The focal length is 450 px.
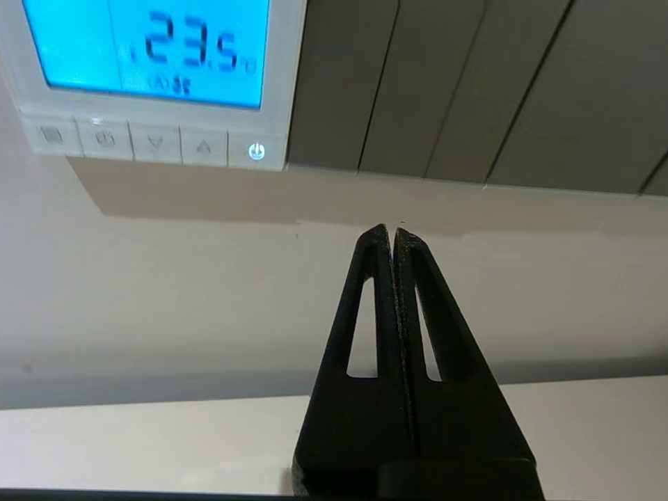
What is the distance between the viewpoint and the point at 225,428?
27.4 centimetres

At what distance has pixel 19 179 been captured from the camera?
0.181 m

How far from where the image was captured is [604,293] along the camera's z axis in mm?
294

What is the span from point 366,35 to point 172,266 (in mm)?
144

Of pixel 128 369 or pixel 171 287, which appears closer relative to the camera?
pixel 171 287

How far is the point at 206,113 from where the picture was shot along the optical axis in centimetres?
15.3

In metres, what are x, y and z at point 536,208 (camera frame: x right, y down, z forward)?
(0.105, -0.022, 0.228)

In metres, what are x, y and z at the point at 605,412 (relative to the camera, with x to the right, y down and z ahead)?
(0.204, 0.122, 0.327)

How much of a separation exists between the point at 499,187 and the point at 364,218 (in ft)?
0.208

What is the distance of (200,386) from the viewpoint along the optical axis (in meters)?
0.311

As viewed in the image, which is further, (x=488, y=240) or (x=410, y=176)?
(x=488, y=240)

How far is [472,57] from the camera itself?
15.2 centimetres

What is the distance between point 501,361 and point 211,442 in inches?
8.56

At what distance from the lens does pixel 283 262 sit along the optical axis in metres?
0.235

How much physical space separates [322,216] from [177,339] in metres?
0.126

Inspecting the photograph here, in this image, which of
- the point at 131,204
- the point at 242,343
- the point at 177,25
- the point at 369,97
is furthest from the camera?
the point at 242,343

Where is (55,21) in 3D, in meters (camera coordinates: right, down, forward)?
(-0.077, -0.063, 0.128)

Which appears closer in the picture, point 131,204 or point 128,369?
point 131,204

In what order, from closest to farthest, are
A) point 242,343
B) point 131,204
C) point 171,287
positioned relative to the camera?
point 131,204 < point 171,287 < point 242,343

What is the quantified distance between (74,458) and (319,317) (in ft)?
0.503

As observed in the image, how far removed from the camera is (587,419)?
321 millimetres

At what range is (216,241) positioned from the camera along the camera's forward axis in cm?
21.8

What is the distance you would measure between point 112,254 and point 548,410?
0.304m
